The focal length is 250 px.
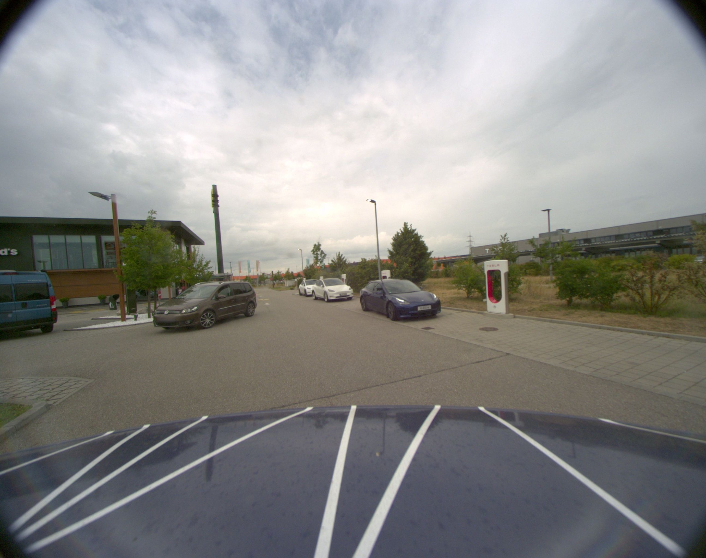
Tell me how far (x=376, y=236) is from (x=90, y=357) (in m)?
12.7

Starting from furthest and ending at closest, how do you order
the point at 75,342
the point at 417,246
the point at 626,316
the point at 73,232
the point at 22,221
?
the point at 73,232 > the point at 22,221 > the point at 417,246 > the point at 75,342 > the point at 626,316

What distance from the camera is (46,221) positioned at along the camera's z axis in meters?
24.6

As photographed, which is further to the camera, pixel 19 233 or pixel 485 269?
pixel 19 233

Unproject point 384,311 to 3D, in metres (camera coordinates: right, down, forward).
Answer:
(1.13, 1.12, 9.29)

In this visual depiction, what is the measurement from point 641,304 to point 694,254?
5.00ft

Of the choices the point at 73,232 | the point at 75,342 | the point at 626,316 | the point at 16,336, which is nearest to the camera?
the point at 626,316

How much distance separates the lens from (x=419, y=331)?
7.53m

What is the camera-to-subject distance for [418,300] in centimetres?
840

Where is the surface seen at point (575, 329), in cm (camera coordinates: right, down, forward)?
(545, 117, 611)

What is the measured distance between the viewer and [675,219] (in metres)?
44.4

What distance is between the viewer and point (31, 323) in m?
9.40

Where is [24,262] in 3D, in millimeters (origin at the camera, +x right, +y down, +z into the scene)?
(-33581, -1996, 25260)

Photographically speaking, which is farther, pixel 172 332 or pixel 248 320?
pixel 248 320

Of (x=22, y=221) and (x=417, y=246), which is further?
(x=22, y=221)

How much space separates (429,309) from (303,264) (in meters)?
29.8

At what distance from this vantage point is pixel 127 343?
774 centimetres

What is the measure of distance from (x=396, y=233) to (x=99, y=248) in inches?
1280

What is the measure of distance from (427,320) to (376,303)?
2.08 m

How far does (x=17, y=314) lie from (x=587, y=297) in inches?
778

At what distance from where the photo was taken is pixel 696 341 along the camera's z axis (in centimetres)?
471

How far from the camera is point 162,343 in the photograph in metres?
7.49

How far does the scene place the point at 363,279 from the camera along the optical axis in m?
22.2
